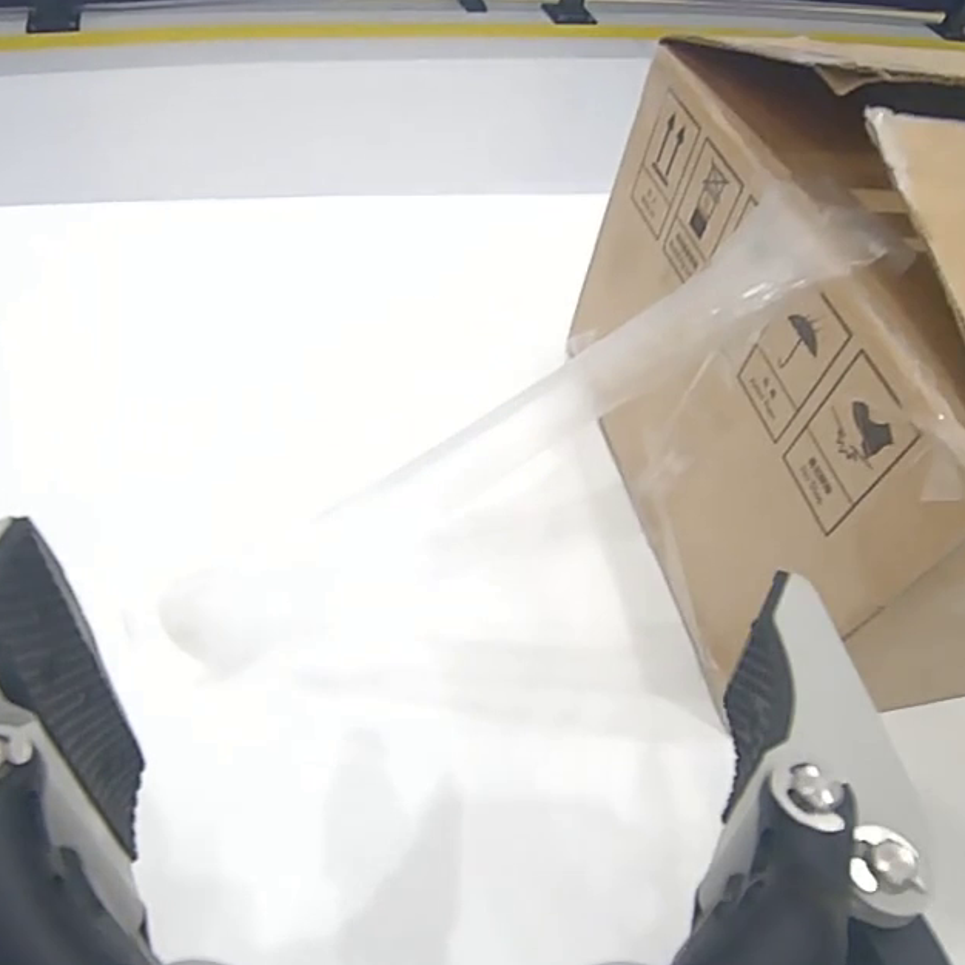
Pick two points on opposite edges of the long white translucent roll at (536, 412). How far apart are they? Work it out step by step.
Actual size ≈ 28.6 cm
Opposite edges: (178, 643), (854, 208)
Size in pixels = √((854 - 178)² + (643 - 208)²) = 804 px
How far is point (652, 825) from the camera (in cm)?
27.6
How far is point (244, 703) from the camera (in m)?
0.292
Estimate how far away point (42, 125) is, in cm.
167.8
